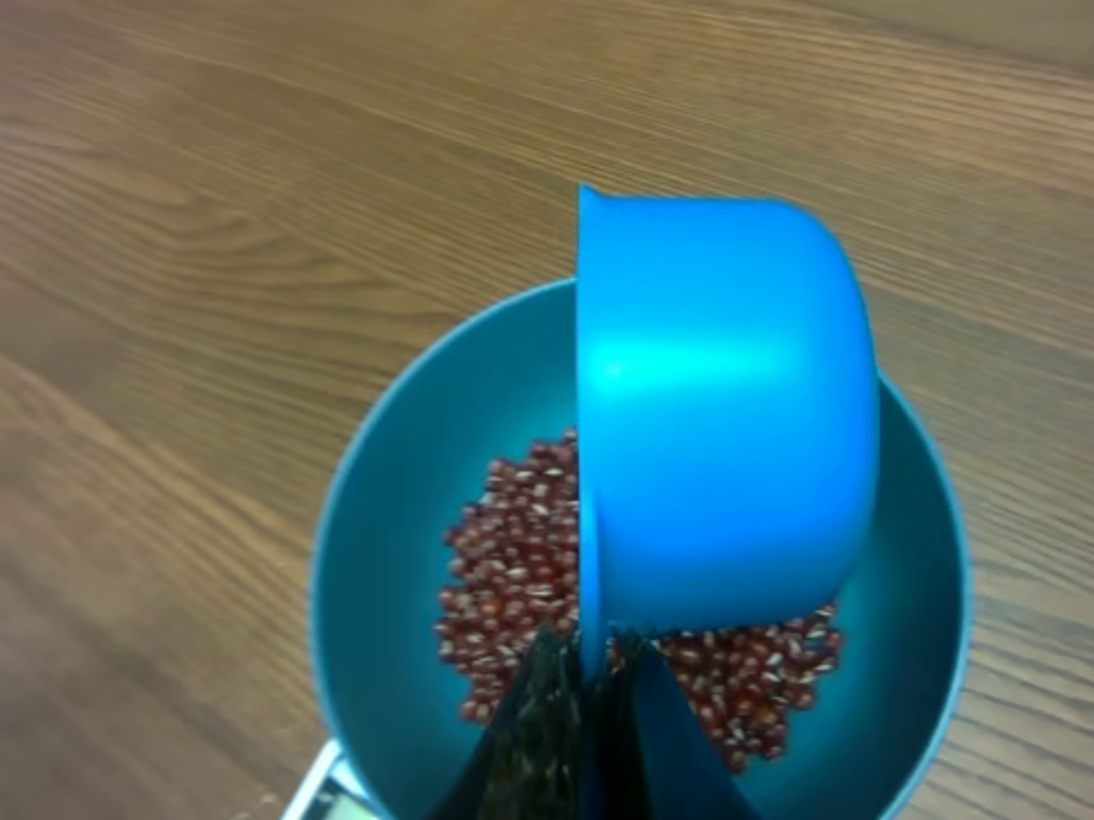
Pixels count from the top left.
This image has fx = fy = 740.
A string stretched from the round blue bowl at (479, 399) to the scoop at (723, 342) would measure 0.146 metres.
